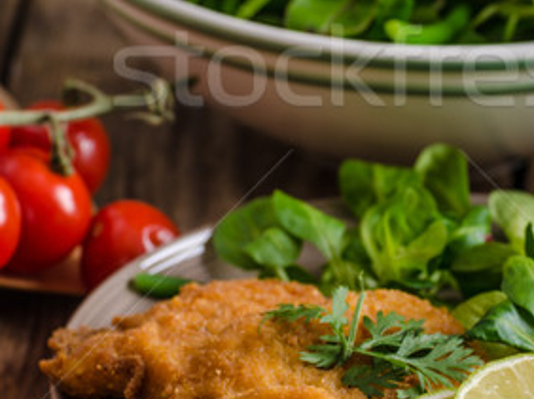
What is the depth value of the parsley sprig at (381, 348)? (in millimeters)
527 millimeters
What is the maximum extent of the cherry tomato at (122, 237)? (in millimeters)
29 millimeters
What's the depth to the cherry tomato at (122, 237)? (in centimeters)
62.0 centimeters
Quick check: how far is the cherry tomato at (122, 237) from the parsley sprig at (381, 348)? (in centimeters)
12.3 centimeters
